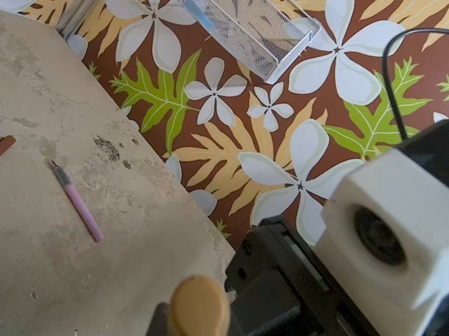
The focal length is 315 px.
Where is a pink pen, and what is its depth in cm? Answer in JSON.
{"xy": [80, 203], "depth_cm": 40.3}
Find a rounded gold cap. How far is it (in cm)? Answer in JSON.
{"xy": [199, 320], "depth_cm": 6.0}
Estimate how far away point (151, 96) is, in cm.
77.2
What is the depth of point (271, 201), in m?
0.71
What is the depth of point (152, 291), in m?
0.41
